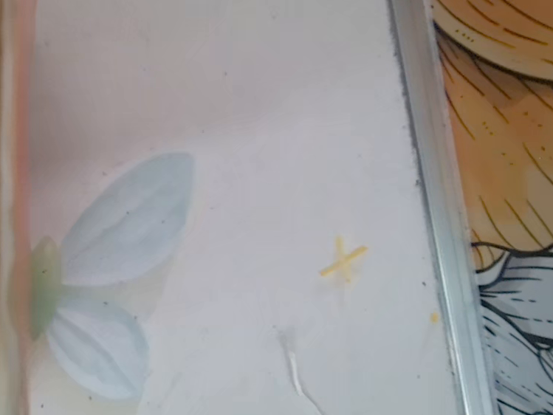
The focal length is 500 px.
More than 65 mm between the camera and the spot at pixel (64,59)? Yes
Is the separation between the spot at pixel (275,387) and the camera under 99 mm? No
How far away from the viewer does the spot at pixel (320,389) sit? 221 mm
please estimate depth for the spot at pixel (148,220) 176 mm
